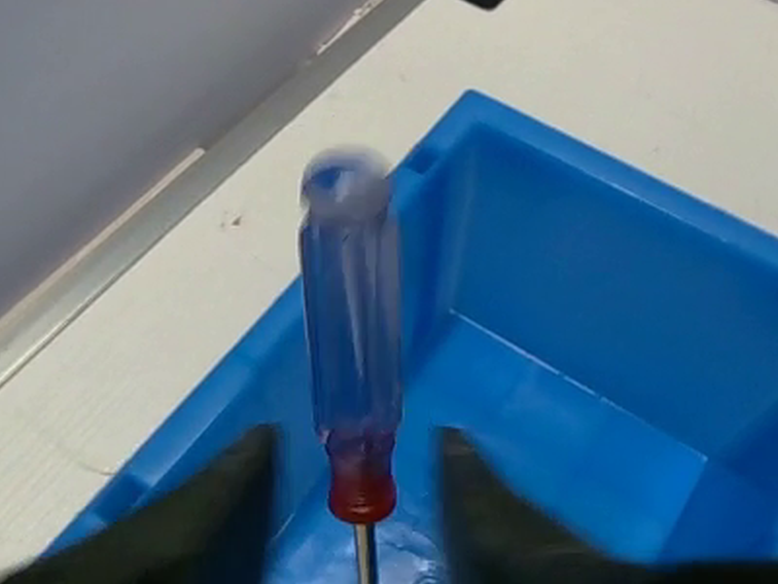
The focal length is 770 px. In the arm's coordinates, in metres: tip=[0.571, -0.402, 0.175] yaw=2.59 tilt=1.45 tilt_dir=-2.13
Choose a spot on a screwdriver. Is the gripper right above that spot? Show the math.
Screwdriver: pixel (351, 351)
Where the gripper would land: (354, 443)
Offset right in the picture ≈ 0.000 m
Offset up in the picture ≈ -0.001 m
Picture right, in the arm's axes = (cos(yaw), sin(yaw)) = (cos(2.59), sin(2.59)) = (-0.852, 0.524)
Picture up, in the arm's axes = (-sin(yaw), cos(yaw)) = (-0.524, -0.852)
Move = offset right × picture right + offset up × picture up = 0.000 × (-0.852, 0.524) + (-0.001) × (-0.524, -0.852) = (0.001, 0.001) m
New position = tip + move = (0.571, -0.402) + (0.001, 0.001) = (0.572, -0.401) m
Distance to move = √(0.001² + 0.001²) = 0.001 m
Lined up (within 0.02 m)? 0.001 < 0.02, so yes
